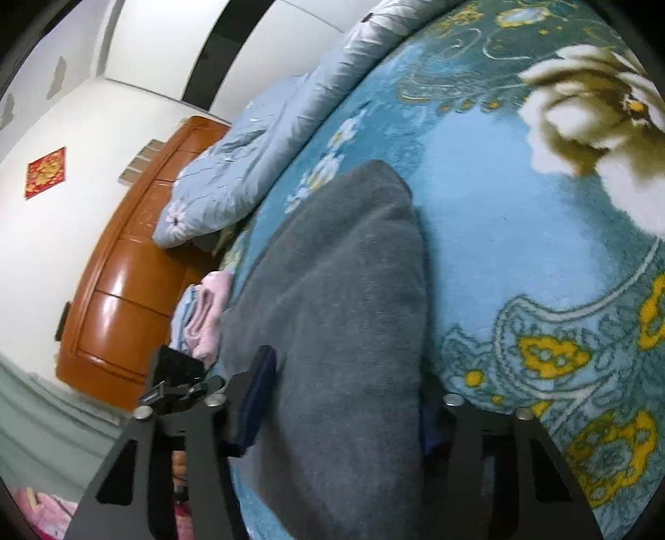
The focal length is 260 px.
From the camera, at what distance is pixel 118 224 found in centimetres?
84.9

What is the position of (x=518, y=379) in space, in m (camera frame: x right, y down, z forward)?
(0.070, 0.035, 0.071)

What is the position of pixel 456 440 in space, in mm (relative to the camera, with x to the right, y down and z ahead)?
(35, 43, 55)

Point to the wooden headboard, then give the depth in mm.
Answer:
[125,291], 801 mm

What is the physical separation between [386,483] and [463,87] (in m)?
0.261

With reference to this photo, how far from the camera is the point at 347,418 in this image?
0.080 metres

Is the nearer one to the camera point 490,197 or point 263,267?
point 490,197

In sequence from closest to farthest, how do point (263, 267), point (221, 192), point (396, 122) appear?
point (263, 267) → point (396, 122) → point (221, 192)

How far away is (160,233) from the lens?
33.38 inches

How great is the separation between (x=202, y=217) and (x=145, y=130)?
1255 mm

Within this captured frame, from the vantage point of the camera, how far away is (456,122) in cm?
14.3

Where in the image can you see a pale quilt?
[249,158]

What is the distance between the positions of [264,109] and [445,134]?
1.115m

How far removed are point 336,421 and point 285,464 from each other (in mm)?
34

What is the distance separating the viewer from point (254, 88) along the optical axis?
1.349 meters

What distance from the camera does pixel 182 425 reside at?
0.063m

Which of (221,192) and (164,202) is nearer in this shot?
(221,192)

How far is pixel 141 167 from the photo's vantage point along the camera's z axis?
108.1 centimetres

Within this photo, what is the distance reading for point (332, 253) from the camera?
0.119m
